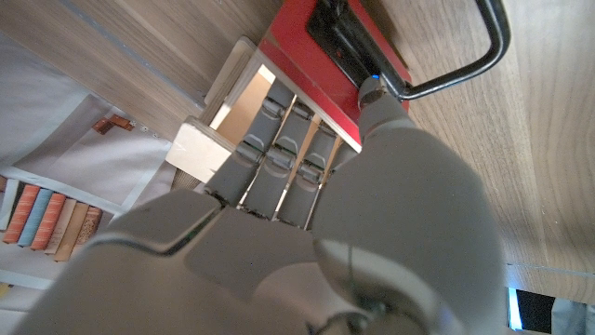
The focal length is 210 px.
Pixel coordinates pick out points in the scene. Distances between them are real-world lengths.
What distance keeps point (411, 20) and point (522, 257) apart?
1.588 feet

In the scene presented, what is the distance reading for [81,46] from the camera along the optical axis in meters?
0.324

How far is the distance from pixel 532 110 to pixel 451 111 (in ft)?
0.185

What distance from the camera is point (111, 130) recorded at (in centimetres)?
47.6

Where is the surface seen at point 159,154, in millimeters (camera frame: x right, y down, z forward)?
(-365, -47, 532)

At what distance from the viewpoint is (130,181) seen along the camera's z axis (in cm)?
49.3

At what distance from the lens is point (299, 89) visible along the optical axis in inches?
4.38

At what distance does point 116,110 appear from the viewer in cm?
48.7

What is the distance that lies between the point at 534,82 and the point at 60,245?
73.8cm

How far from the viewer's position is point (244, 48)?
212 millimetres

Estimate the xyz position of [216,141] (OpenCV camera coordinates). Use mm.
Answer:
(-72, -26, 176)

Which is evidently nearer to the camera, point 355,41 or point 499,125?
point 355,41

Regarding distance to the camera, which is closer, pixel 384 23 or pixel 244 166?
pixel 244 166

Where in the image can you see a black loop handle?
(485,45)

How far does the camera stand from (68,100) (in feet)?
1.442

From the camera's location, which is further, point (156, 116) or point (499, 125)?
point (156, 116)

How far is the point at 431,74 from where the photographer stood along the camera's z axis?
17.9 cm
